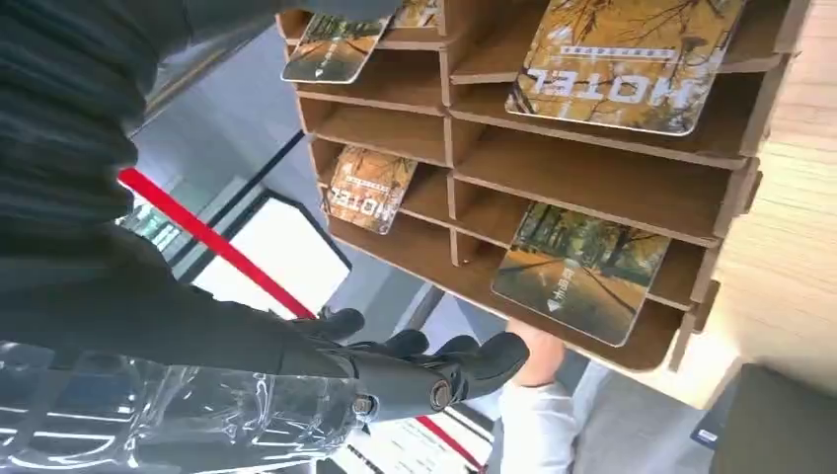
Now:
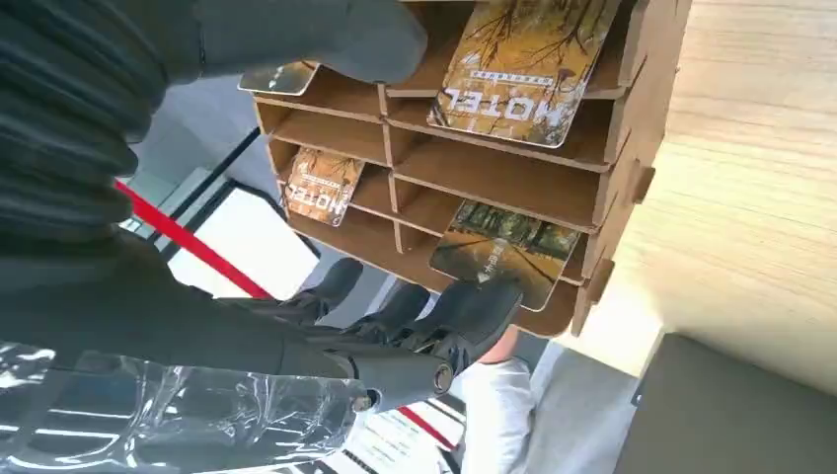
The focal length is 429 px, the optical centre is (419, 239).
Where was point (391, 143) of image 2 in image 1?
[452, 139]
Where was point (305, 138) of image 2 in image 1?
[352, 136]
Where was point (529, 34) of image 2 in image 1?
[638, 0]
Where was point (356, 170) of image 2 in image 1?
[407, 172]
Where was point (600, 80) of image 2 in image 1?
[743, 49]
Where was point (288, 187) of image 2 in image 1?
[330, 190]
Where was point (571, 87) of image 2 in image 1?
[703, 59]
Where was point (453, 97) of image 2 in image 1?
[538, 78]
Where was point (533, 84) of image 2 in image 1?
[647, 58]
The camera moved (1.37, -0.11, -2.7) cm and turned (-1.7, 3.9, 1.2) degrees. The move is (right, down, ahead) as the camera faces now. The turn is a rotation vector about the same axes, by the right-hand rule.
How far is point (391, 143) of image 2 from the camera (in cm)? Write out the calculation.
Match in image 1: (452, 139)
Lens distortion: small
With the camera's turn undone = (452, 139) rotated by (1.7, -3.9, -1.2) degrees = (421, 125)
Disparity in x = 421 - 391 = 30 px
Pixels from centre = 421 - 419 = 2 px
Depth = (focal length · move right - pixels from centre · move ahead) / disparity = (429 · 1.37 - 2 · (-2.7)) / 30 = (587.73 - (-5.4)) / 30 = 593.13 / 30 = 19.8 cm
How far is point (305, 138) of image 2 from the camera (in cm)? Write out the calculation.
Match in image 1: (352, 136)
Lens distortion: small
With the camera's turn undone = (352, 136) rotated by (1.7, -3.9, -1.2) degrees = (319, 123)
Disparity in y = 123 - 138 = -15 px
Pixels from centre = 123 - 239 = -116 px
Depth = (focal length · move down - pixels from centre · move ahead) / disparity = (429 · (-0.11) - (-116) · (-2.7)) / (-15) = (-47.19 - 313.2) / (-15) = -360.39 / (-15) = 24.0 cm
